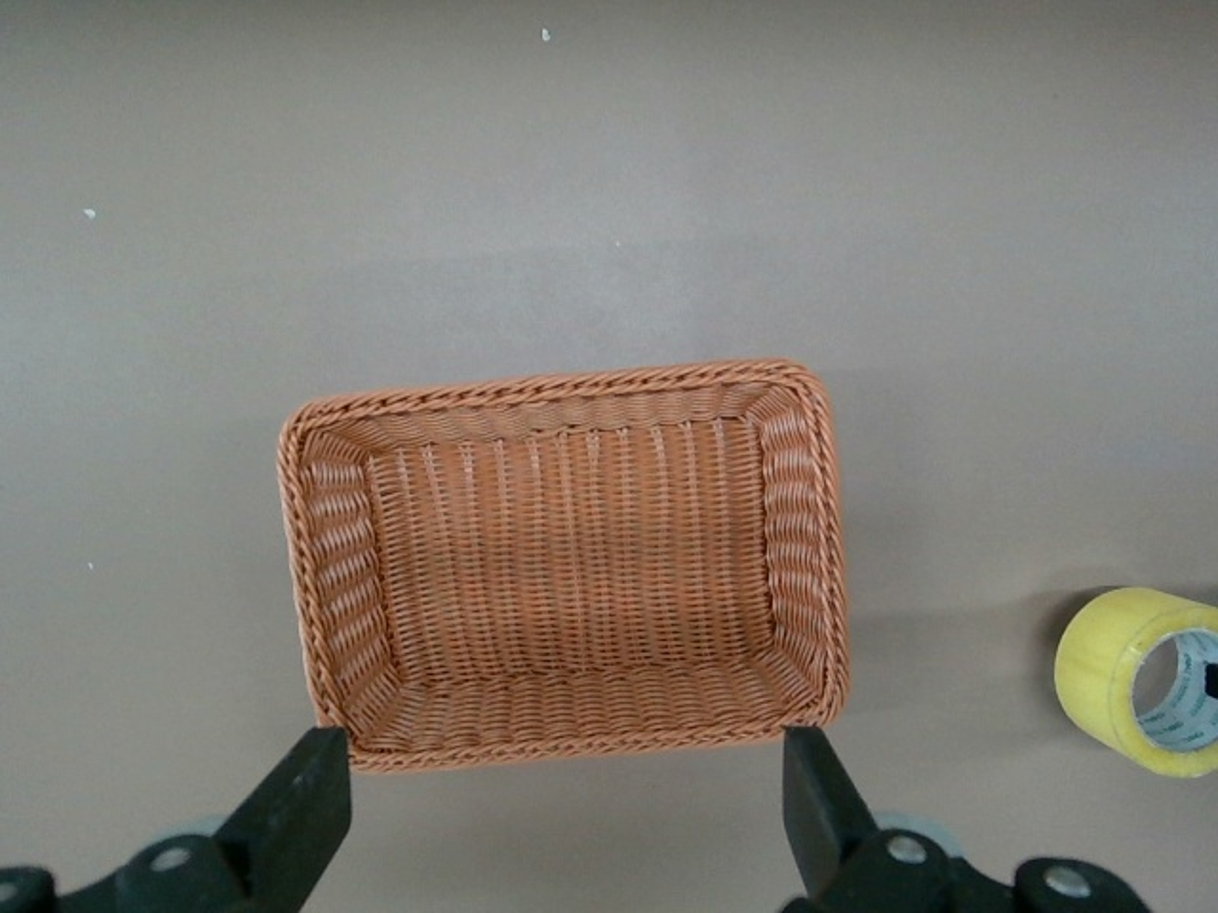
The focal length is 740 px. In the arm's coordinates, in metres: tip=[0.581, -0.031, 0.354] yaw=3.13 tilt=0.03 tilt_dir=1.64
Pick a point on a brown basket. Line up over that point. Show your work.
Brown basket: at (581, 562)
Spot straight below the gripper: (599, 493)
Error right in the picture ≈ -0.013 m
Error up in the picture ≈ -0.047 m
Picture right, in the arm's axes = (cos(yaw), sin(yaw)) = (cos(3.13), sin(3.13)) = (-1.000, 0.012)
Picture up, in the arm's axes = (-sin(yaw), cos(yaw)) = (-0.012, -1.000)
Move = error right × picture right + error up × picture up = -0.013 × (-1.000, 0.012) + (-0.047) × (-0.012, -1.000) = (0.014, 0.047) m
Goal = tip + move = (0.581, -0.031) + (0.014, 0.047) = (0.595, 0.016) m
Distance to move = √(0.014² + 0.047²) = 0.049 m
Already lined up (within 0.02 m)? 0.049 ≥ 0.02, so no
